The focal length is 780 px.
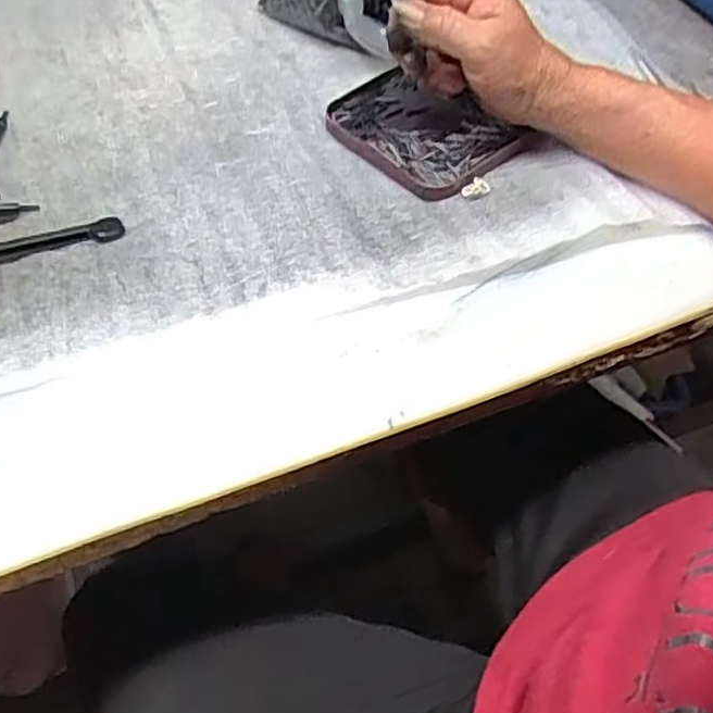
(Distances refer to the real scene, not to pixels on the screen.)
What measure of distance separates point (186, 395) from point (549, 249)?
20.2 centimetres

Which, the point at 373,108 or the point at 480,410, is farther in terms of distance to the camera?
the point at 373,108

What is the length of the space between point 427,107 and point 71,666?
2.211ft

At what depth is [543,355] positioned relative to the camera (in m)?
0.387

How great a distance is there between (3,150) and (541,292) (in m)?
0.318

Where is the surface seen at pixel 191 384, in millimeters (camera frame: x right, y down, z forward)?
(-77, 13, 366)

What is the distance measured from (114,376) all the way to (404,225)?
176 millimetres

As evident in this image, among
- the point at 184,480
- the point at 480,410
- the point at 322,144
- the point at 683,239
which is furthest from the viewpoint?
the point at 322,144

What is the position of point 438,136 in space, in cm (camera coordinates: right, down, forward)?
(5.0, -13.5, 48.0)

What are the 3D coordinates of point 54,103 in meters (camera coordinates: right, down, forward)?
(-0.185, -0.155, 0.482)

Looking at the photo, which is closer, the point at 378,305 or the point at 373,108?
the point at 378,305

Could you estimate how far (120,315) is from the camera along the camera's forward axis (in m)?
0.385

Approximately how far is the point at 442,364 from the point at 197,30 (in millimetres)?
304

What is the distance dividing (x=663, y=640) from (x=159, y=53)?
45.2 centimetres

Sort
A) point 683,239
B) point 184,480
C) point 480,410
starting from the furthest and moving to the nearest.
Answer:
1. point 683,239
2. point 480,410
3. point 184,480

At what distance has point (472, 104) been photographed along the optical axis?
19.57 inches

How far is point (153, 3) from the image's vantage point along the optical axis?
547 mm

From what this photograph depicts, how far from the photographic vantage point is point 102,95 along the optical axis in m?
0.487

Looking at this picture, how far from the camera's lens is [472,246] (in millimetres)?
417

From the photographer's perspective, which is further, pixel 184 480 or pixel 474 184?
pixel 474 184

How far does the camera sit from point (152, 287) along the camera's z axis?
400 millimetres

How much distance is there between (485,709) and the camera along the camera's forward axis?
1.185 ft

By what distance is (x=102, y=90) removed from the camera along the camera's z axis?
489mm
